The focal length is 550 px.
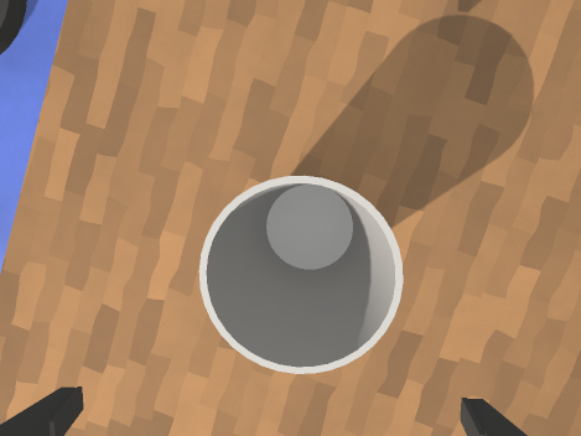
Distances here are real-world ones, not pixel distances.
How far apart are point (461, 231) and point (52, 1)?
27.7 cm

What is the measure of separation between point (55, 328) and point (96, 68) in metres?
0.166

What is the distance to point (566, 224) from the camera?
0.325m

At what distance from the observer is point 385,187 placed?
12.94 inches

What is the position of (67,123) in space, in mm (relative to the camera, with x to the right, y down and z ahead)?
(-135, -58, 335)

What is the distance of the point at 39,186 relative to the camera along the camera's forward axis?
0.343m

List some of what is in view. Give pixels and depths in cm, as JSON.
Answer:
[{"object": "cup", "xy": [301, 274], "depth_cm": 32.8}]

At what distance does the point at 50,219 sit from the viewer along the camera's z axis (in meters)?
0.346

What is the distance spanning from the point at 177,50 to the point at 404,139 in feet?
0.469

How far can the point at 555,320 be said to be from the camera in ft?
1.099

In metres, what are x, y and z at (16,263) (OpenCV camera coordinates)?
(-0.173, 0.028, 0.353)

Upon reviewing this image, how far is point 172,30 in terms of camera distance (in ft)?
1.055

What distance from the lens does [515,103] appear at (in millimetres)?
315

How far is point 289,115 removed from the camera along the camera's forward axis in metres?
0.325
